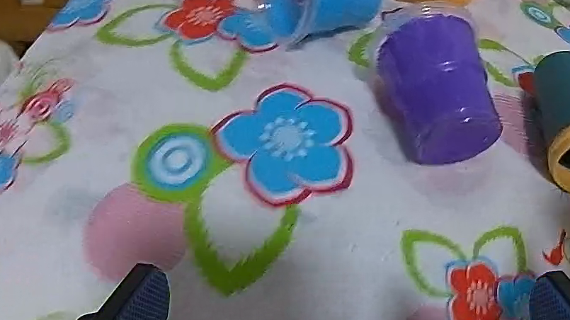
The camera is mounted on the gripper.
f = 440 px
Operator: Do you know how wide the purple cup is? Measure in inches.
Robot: 2.5
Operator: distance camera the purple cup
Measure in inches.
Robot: 9.7
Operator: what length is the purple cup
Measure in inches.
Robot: 3.9
